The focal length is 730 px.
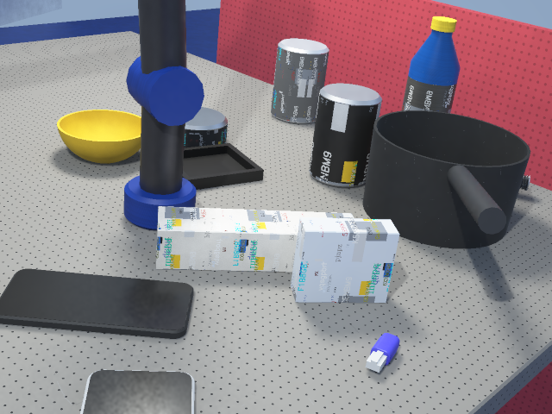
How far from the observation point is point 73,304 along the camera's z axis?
594 mm

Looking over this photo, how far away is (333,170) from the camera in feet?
2.85

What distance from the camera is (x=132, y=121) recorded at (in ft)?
3.02

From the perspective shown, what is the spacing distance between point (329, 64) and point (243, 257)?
865 mm

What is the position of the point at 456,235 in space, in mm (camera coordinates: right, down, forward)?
(188, 30, 764)

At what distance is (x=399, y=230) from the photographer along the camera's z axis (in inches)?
30.75

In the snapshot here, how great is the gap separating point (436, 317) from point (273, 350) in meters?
0.16

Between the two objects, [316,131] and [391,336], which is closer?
[391,336]

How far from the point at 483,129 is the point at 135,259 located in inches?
17.29

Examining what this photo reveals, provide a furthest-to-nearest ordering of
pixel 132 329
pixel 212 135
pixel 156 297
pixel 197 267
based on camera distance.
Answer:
pixel 212 135, pixel 197 267, pixel 156 297, pixel 132 329

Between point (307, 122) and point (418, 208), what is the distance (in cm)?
35.0

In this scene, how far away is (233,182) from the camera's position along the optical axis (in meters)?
0.86

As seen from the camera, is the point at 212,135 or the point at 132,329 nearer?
the point at 132,329

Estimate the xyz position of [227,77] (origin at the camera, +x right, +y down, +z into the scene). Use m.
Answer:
(-0.083, -0.221, 1.251)

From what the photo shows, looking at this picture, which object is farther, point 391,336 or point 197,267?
point 197,267

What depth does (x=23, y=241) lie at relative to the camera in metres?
0.69

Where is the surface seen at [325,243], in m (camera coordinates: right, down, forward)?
(0.042, 0.031, 0.623)

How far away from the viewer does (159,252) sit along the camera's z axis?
0.66 meters

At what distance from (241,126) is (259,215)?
361 millimetres

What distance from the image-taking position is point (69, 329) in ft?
1.89

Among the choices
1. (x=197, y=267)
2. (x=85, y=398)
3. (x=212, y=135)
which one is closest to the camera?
(x=85, y=398)

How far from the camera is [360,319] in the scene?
2.079 feet

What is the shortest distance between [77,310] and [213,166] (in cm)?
34.3
